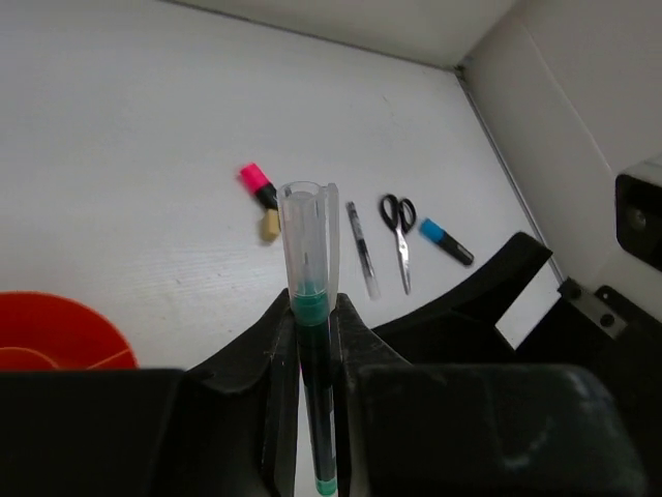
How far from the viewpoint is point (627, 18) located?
69.5 cm

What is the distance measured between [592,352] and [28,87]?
544 millimetres

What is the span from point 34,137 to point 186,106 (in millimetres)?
171

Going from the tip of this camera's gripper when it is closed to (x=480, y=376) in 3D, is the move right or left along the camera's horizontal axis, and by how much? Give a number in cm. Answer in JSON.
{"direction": "right", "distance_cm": 1.8}

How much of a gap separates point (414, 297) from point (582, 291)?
1.241 feet

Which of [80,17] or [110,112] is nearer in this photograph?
[110,112]

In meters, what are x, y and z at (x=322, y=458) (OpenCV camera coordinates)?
(-0.004, 0.070, 0.138)

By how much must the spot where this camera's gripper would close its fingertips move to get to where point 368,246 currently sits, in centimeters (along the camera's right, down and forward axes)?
(5.4, -2.6, 41.3)

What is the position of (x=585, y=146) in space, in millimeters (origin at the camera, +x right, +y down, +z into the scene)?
(483, -206, 768)

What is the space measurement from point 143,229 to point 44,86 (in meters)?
0.190

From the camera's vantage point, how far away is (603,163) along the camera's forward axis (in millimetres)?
746

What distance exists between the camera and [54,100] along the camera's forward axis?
1.402 ft

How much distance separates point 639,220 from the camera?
0.174 meters

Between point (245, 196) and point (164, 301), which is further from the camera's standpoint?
point (245, 196)

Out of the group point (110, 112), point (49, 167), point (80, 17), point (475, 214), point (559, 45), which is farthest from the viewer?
point (559, 45)

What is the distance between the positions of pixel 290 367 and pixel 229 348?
15 mm

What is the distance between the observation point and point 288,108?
1.964 feet

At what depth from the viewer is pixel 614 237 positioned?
29.19 inches

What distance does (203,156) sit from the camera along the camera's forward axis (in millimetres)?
491

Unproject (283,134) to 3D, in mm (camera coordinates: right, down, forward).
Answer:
(-71, -170, 573)

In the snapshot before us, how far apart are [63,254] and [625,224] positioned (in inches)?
16.84

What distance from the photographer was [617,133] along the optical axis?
2.376 ft

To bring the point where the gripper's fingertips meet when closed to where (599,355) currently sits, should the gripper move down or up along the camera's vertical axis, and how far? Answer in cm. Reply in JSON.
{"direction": "down", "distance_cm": 2.6}

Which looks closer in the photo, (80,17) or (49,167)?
(49,167)

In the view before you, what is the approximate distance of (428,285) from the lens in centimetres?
58.9

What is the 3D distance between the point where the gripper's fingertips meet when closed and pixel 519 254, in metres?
0.112

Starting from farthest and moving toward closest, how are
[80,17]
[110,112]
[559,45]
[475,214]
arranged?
1. [559,45]
2. [475,214]
3. [80,17]
4. [110,112]
